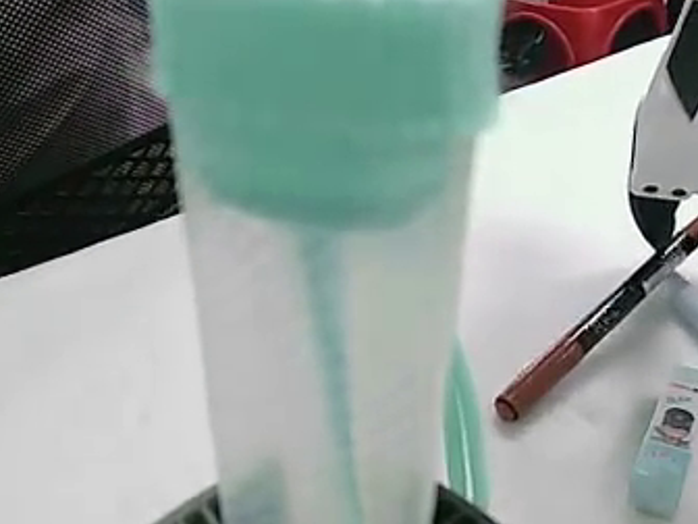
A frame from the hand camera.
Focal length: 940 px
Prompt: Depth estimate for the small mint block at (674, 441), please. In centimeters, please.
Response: 31.3

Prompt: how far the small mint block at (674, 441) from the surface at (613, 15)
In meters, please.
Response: 2.054

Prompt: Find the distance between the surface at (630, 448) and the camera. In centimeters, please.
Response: 33.0

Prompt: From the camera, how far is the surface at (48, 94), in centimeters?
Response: 71.1

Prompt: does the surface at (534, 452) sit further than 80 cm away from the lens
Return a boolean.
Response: False

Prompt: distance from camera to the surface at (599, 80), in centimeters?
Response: 60.4

